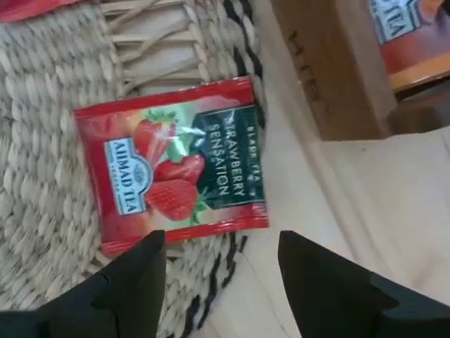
sideways and vertical correction to aim the gripper at the strawberry sachet at pixel (x=169, y=162)? Use mm. Count right and up as positive. Answer: (-20, 15)
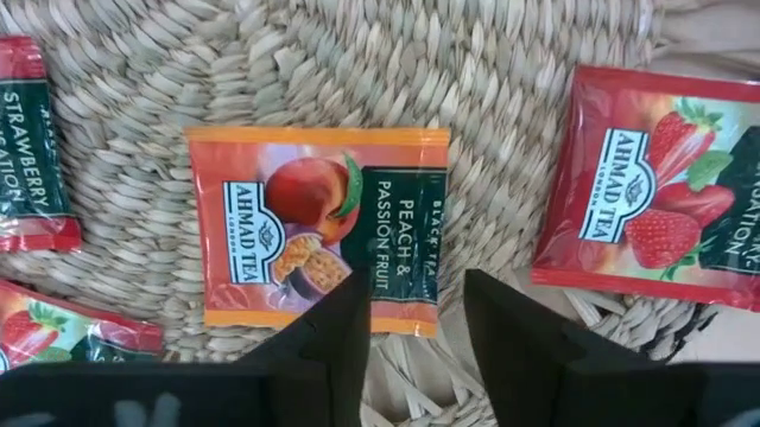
sideways and vertical correction to aim the gripper at the orange tea sachet at pixel (x=317, y=225)? Use mm. Positive means right and up. Answer: (-30, 10)
